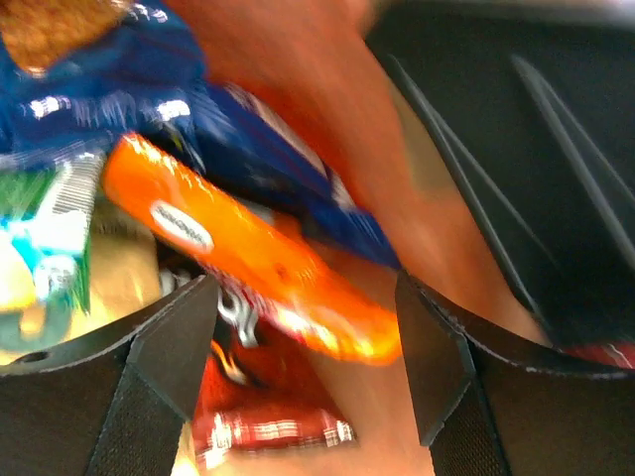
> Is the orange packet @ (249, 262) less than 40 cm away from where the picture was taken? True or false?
true
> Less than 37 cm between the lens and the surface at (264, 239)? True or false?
true
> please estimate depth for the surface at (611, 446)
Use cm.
The surface at (611, 446) sits 5 cm from the camera.
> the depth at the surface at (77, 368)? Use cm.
The depth of the surface at (77, 368) is 8 cm.
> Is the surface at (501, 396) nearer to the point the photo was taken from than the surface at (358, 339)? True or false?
true
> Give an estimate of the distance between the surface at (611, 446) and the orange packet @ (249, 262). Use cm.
The surface at (611, 446) and the orange packet @ (249, 262) sit about 12 cm from each other.
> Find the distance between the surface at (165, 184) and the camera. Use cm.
The camera is separated from the surface at (165, 184) by 14 cm.
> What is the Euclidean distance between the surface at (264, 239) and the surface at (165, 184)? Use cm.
Measured point to point, the surface at (264, 239) and the surface at (165, 184) are 4 cm apart.
